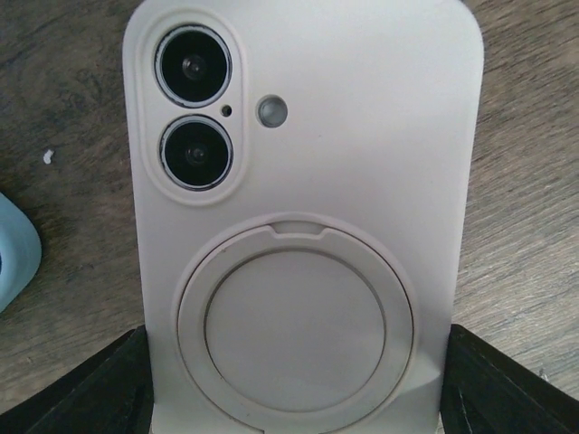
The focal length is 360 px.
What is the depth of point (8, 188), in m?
0.10
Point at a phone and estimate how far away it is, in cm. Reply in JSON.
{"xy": [302, 130], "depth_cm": 7.4}
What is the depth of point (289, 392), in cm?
8.7
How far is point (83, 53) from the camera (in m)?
0.09
